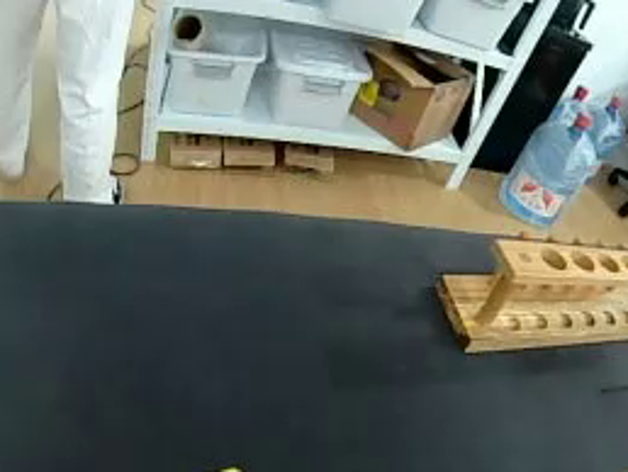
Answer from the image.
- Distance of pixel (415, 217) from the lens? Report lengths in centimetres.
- About 174.9 cm
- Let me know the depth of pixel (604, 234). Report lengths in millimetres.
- About 2023 mm
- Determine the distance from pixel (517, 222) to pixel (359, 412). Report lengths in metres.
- About 1.776 m
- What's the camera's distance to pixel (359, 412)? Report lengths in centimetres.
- About 30.8 cm
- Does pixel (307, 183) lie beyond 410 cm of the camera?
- No
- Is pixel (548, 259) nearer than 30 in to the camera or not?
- Yes
